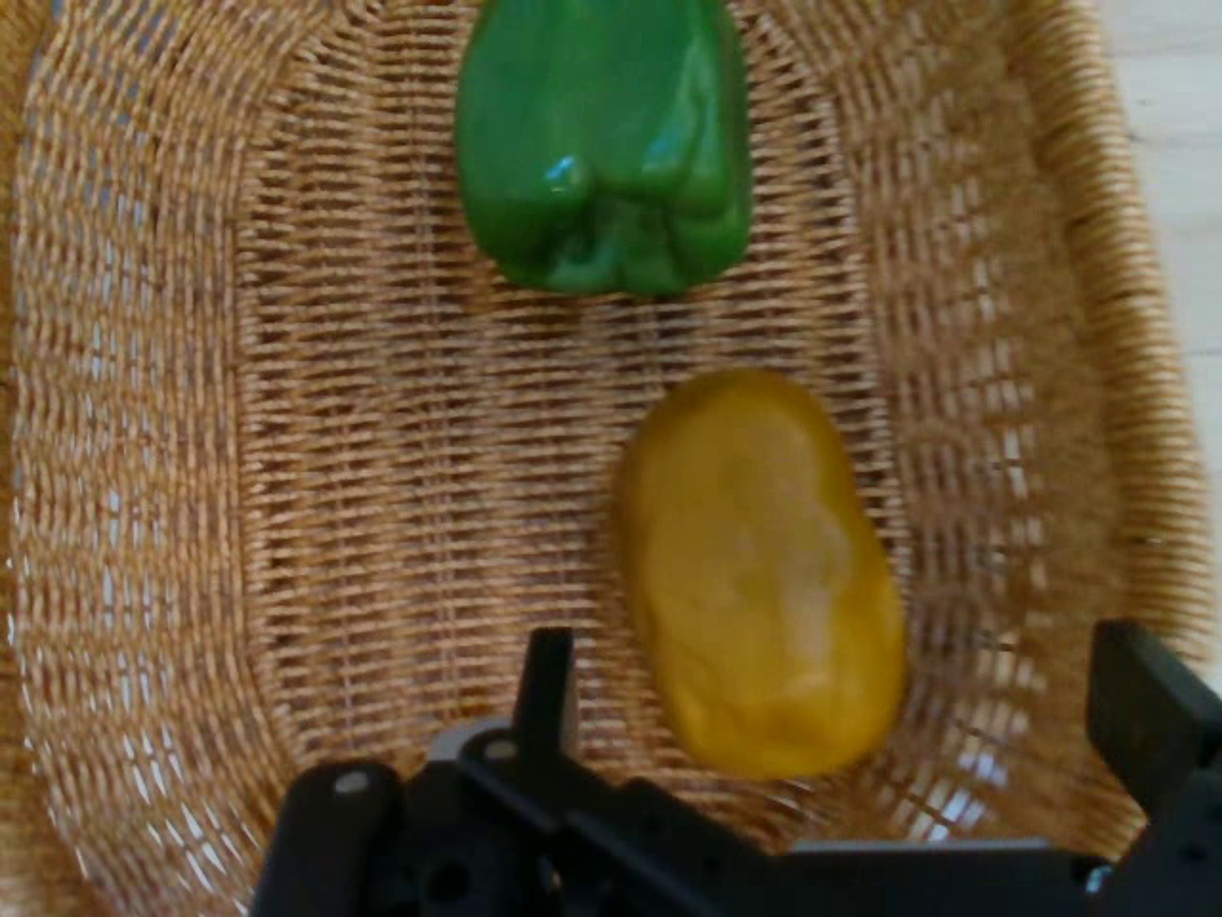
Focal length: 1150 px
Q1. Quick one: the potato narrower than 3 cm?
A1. No.

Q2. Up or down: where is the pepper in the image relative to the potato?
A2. Up.

